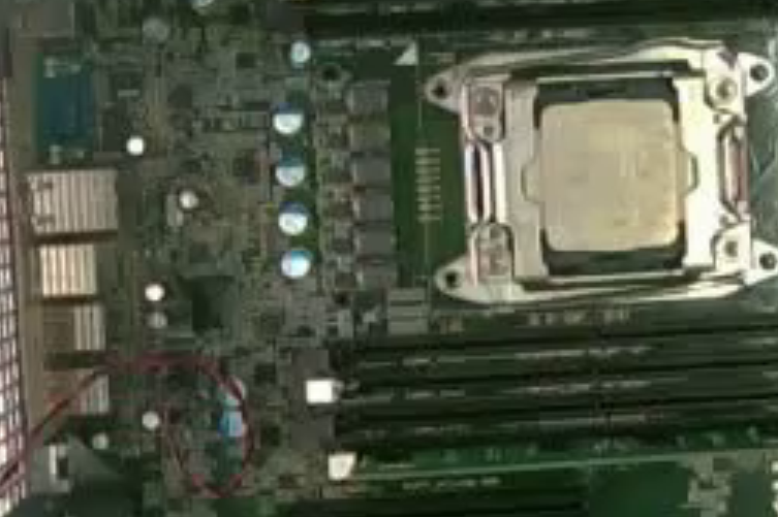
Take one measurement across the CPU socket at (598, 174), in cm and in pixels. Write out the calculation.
Physical size ≈ 8.3 cm
Edges: (467, 181), (749, 167)
Size in pixels = √((749 − 467)² + (181 − 167)²) = 282 px
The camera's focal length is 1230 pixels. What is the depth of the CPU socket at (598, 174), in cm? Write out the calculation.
Distance = focal length × physical size / size in pixels = 1230 × 8.3 / 282 = 36.2 cm
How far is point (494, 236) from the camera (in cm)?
35.6
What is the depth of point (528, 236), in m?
0.354
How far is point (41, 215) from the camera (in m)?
0.325
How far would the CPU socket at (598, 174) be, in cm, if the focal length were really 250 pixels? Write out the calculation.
Distance = focal length × physical size / size in pixels = 250 × 8.3 / 282 = 7.4 cm
